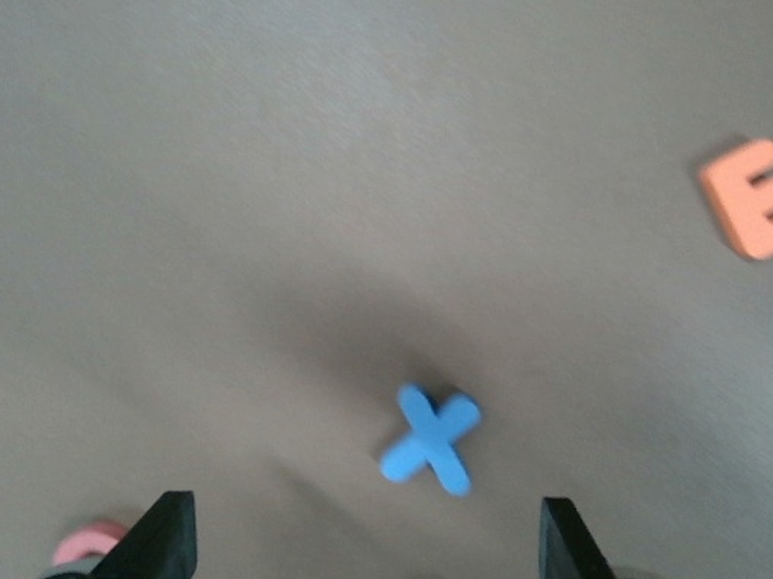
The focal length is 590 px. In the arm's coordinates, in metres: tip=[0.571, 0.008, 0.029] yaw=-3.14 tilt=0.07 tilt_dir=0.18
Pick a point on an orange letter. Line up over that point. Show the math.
Orange letter: at (749, 201)
Spot straight below the gripper: (382, 475)
Error right in the image ≈ 0.112 m
Error up in the image ≈ 0.089 m
Image right, in the arm's axes = (cos(yaw), sin(yaw)) = (cos(-3.14), sin(-3.14)) = (-1.000, -0.002)
Image up, in the arm's axes = (-sin(yaw), cos(yaw)) = (0.002, -1.000)
Move = error right · image right + error up · image up = 0.112 · (-1.000, -0.002) + 0.089 · (0.002, -1.000) = (-0.112, -0.089) m
Target = tip + move = (0.571, 0.008) + (-0.112, -0.089) = (0.459, -0.081) m
Length of the move = √((-0.112)² + (-0.089)²) = 0.143 m
Lined up to begin with (within 0.02 m)? 0.143 ≥ 0.02, so no
